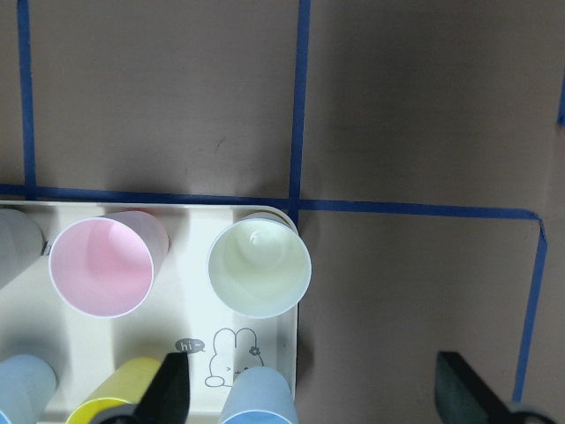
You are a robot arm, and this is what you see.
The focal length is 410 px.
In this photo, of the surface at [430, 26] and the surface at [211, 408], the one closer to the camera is the surface at [430, 26].
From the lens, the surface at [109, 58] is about 35.2 centimetres away.
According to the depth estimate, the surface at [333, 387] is 41.4 centimetres from the camera.
